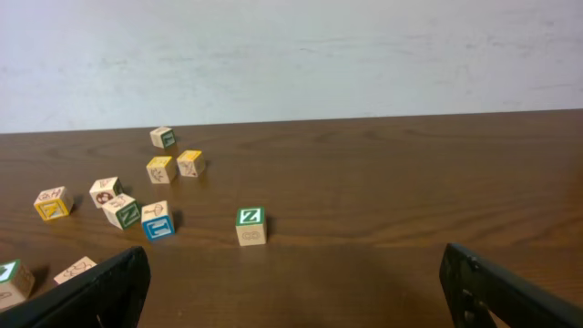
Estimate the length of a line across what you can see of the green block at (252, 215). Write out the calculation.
True size ≈ 2.9 cm
Edge pixels: (238, 217), (264, 215)
Apparent size = √((264 − 238)² + (217 − 215)²) = 26 px
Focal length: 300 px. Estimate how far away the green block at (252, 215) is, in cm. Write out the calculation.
Depth = focal length × true size / apparent size = 300 × 2.9 / 26 = 33.5 cm
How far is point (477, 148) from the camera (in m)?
0.47
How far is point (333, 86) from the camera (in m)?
0.58
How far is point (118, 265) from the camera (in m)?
0.08
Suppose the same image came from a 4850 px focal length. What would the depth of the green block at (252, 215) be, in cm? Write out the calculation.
Depth = focal length × true size / apparent size = 4850 × 2.9 / 26 = 541.0 cm
